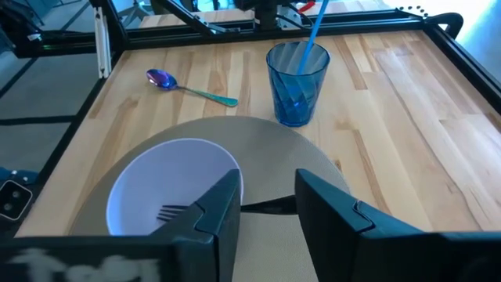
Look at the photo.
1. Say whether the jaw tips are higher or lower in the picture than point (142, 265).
Higher
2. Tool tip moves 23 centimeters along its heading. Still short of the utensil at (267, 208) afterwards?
No
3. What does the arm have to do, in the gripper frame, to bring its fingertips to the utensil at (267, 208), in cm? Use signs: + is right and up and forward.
(0.6, -8.4, 9.7)
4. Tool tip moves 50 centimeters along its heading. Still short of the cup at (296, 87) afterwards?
No
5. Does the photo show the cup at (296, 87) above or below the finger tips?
Above
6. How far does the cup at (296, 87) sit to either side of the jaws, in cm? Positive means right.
5.4
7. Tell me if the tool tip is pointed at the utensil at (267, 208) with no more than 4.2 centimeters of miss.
No
